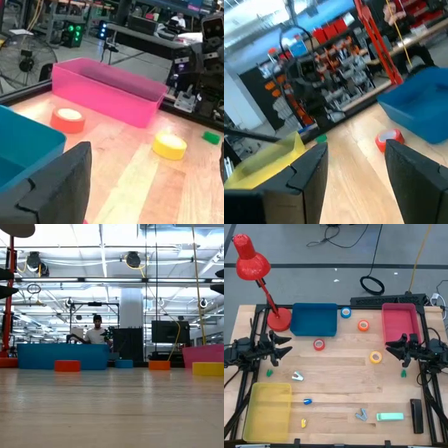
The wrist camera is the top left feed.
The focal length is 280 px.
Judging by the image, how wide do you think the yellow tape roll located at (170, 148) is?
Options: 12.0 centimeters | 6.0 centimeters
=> 6.0 centimeters
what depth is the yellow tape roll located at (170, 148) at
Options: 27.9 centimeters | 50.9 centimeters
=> 50.9 centimeters
